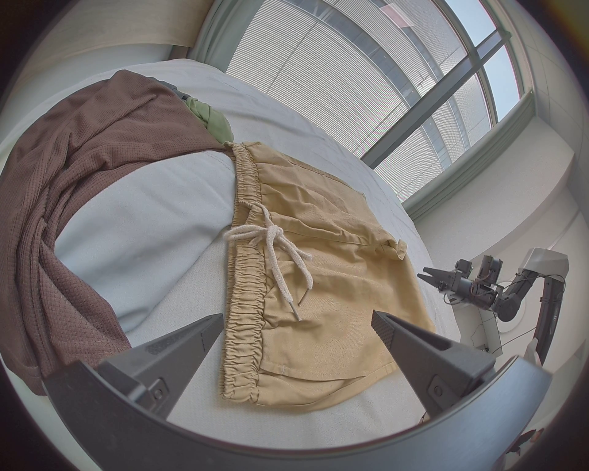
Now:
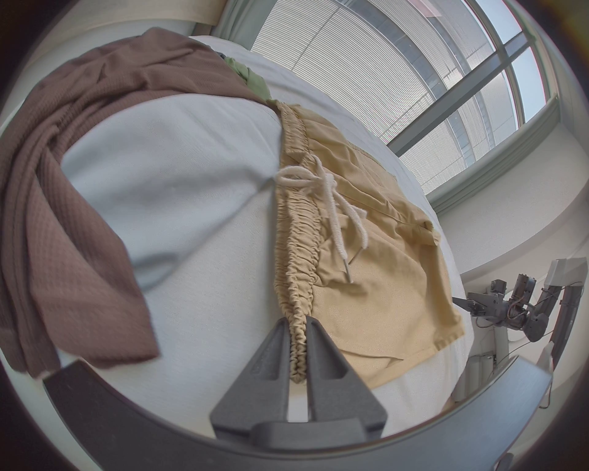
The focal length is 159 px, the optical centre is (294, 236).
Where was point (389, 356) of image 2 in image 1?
[343, 378]
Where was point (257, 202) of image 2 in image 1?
[212, 251]
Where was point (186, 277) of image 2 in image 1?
[157, 322]
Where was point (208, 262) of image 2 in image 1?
[172, 309]
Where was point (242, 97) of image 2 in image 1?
[198, 151]
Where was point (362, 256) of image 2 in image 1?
[313, 292]
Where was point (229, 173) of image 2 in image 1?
[183, 235]
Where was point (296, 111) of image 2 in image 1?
[252, 154]
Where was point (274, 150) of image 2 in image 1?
[228, 199]
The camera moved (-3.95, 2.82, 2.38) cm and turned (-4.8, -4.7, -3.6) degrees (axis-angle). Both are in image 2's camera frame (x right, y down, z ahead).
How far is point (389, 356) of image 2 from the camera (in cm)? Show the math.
Same point in image 1: (343, 378)
Lens distortion: too large to triangulate
Depth ≈ 12.7 cm
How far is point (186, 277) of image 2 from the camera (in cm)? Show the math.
Same point in image 1: (157, 322)
Lens distortion: too large to triangulate
Depth ≈ 7.9 cm
